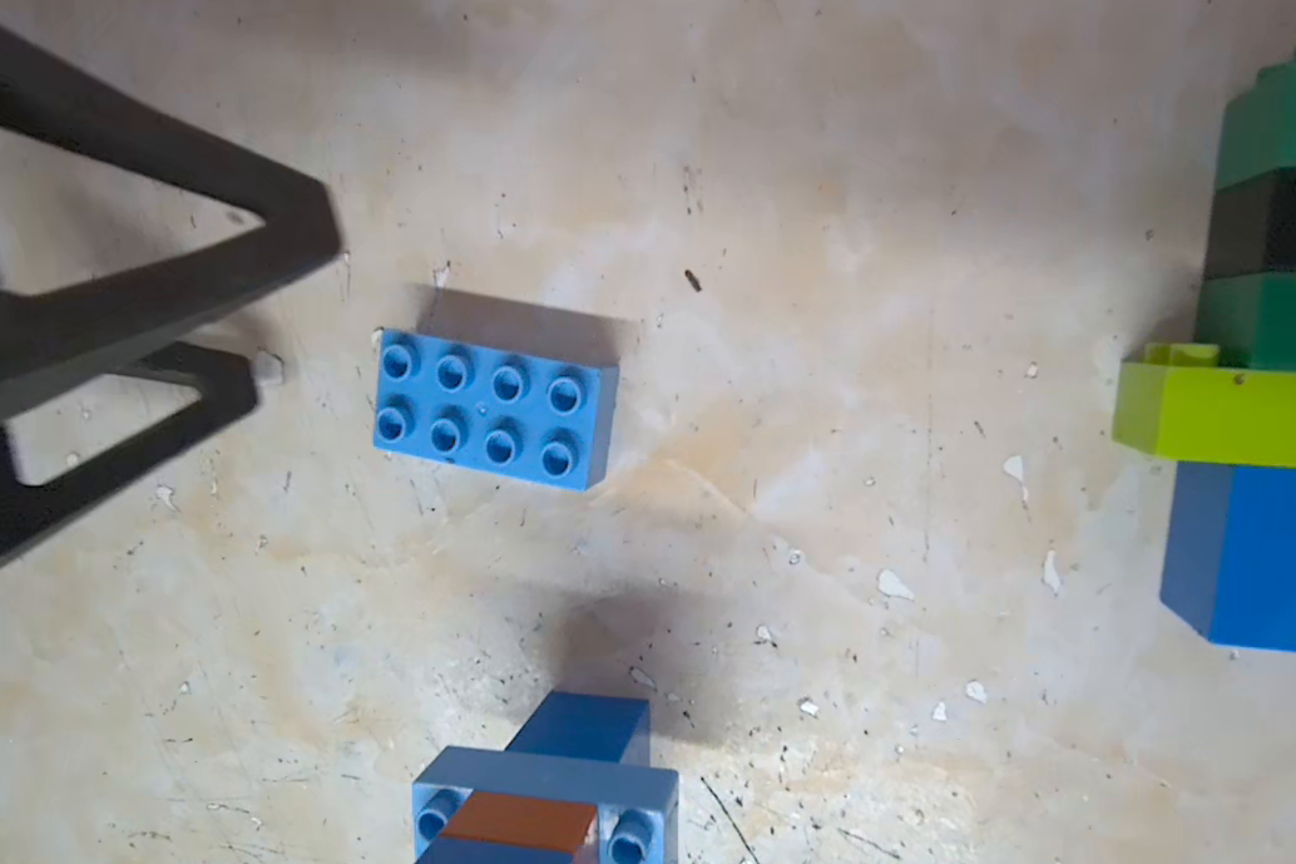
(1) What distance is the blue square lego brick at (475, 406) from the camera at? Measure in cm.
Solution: I'd estimate 23cm.
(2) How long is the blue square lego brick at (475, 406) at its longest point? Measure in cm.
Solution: Somewhere around 7cm.
